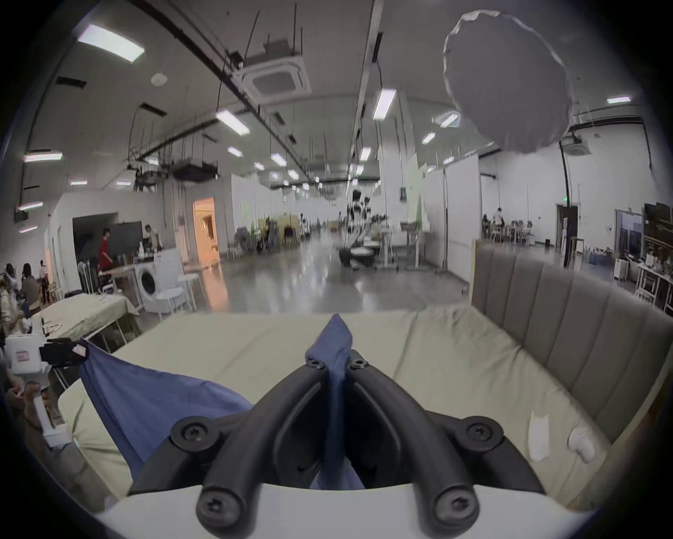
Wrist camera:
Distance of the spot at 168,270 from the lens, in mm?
The spot at 168,270 sits about 2149 millimetres away.
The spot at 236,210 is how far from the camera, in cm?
The depth is 639.7 centimetres.
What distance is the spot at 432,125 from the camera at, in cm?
Around 544.0 centimetres.
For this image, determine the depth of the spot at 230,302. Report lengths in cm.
About 266.3 centimetres.
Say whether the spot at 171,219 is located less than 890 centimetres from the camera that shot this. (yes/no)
yes
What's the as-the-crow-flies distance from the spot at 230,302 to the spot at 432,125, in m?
Estimated: 8.118 metres.
